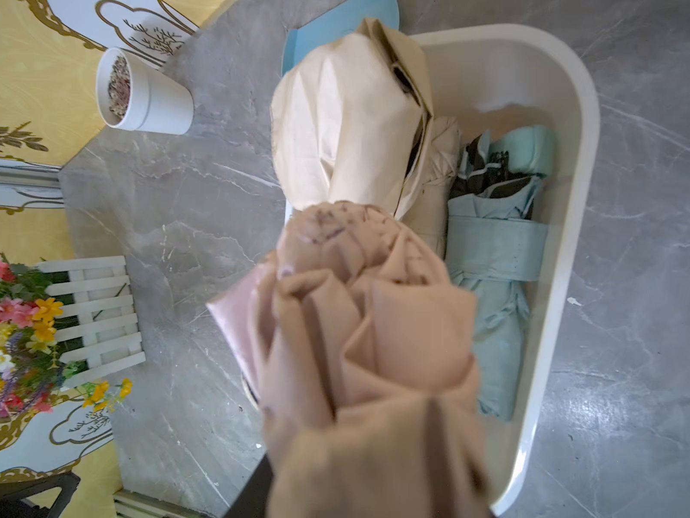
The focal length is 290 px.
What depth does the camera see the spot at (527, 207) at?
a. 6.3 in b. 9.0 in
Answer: a. 6.3 in
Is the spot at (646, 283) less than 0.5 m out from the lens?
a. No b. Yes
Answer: b. Yes
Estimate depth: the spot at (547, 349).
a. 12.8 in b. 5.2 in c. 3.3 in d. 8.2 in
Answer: b. 5.2 in
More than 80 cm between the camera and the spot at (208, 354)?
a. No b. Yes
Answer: a. No
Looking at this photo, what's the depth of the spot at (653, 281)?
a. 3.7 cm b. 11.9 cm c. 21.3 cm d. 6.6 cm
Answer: c. 21.3 cm
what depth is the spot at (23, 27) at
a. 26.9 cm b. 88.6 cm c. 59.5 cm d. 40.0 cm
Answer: d. 40.0 cm
